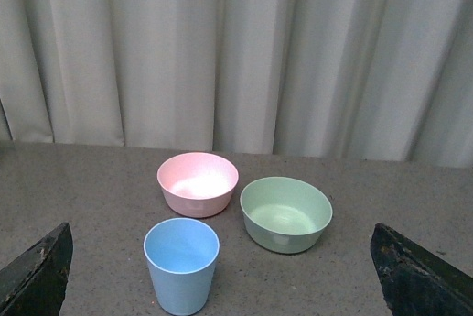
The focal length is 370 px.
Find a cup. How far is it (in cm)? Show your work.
Pixel: (180, 246)
Edges: (181, 218), (181, 315)
Apparent size = 315 − 218 = 97 px
Actual size ≈ 10.0 cm
Depth = focal length × actual size ÷ apparent size = 370 × 10.0 ÷ 97 = 38.1 cm
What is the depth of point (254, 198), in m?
0.52
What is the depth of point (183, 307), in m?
0.37
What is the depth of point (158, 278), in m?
0.36
